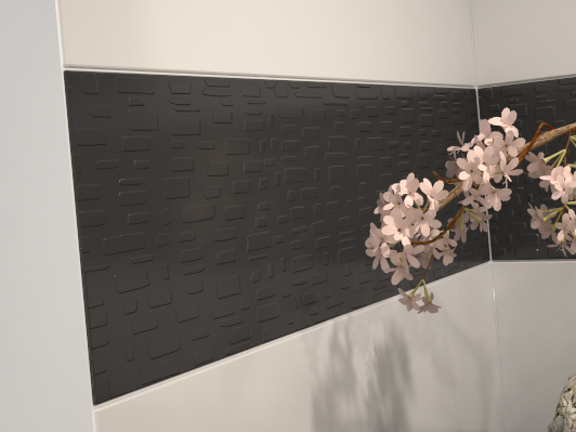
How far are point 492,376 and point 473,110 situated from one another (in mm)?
419

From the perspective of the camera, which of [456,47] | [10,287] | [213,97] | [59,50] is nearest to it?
[59,50]

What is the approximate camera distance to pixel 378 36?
1.25 meters

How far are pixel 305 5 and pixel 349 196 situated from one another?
0.77 feet

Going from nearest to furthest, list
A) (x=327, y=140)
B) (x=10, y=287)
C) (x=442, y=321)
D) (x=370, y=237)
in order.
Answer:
(x=10, y=287) → (x=370, y=237) → (x=327, y=140) → (x=442, y=321)

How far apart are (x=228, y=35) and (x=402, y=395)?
55 centimetres

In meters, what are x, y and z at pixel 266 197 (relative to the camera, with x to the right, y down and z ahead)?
(-0.02, -0.02, 1.02)

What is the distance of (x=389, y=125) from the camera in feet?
4.14

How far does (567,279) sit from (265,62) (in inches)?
27.3

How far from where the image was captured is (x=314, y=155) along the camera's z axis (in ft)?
3.61

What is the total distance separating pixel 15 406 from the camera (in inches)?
33.4

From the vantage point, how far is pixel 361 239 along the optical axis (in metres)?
1.18

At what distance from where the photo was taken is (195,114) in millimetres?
921

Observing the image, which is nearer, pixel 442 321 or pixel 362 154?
pixel 362 154

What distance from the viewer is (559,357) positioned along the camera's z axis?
1.50m

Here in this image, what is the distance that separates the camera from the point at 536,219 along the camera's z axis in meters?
1.05

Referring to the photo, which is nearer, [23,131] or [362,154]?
[23,131]

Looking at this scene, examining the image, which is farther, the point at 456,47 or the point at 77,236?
the point at 456,47

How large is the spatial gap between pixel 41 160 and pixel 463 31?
877 millimetres

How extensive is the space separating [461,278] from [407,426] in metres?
0.27

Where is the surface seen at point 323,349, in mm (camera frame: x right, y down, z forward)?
(40, 151, 1099)

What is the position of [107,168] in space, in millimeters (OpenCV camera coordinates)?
(-154, -41, 818)

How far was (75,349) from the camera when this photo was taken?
801mm
